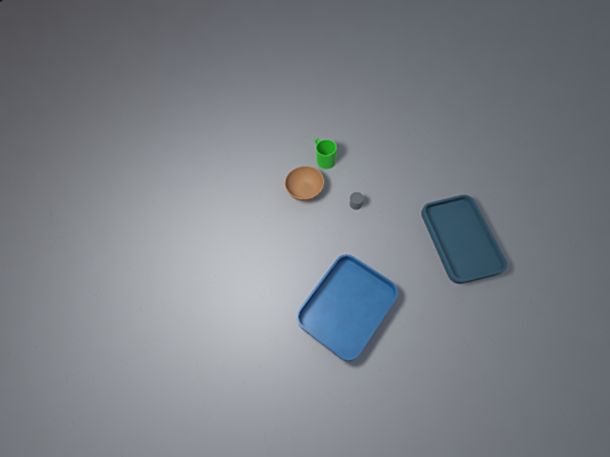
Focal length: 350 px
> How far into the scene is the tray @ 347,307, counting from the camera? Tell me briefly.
I'd say 102.5cm.
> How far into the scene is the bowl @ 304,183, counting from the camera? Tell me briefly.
I'd say 122.6cm.
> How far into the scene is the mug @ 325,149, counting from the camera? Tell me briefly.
I'd say 126.0cm.
